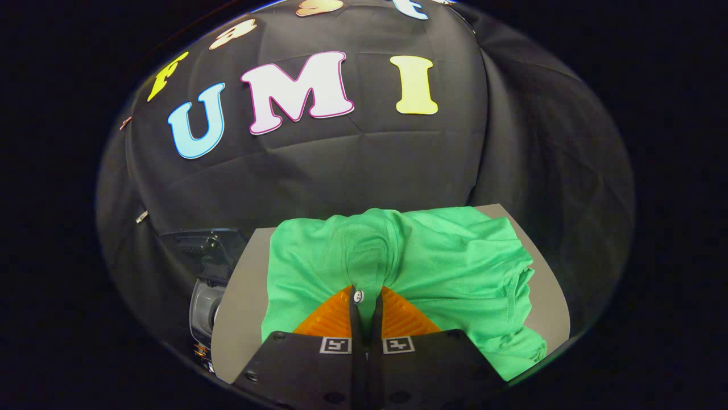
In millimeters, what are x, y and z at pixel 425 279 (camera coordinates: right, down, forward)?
(49, 65, 145)

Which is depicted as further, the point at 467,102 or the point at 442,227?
the point at 467,102

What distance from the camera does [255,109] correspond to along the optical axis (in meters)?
0.43

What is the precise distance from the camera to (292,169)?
60.4cm

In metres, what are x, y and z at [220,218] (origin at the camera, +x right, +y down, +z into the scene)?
(-0.670, 0.029, 0.649)

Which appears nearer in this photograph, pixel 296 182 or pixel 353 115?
pixel 353 115

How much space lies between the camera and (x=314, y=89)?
0.44 m

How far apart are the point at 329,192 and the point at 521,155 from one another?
0.76 m

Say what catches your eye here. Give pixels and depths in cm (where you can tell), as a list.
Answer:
- washing machine [206,285]
- grey table [239,319]: 13.6 cm
- green garment [432,256]

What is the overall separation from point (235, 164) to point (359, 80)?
0.55m

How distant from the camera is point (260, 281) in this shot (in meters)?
0.18

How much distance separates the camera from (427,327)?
78mm

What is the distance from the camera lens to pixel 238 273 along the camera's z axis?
0.19 m

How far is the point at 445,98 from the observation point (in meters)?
0.49

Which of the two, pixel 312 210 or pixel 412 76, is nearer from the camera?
pixel 412 76

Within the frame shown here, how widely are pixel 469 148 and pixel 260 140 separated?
0.77m

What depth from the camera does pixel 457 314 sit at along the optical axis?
0.372 feet

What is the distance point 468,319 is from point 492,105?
773 millimetres
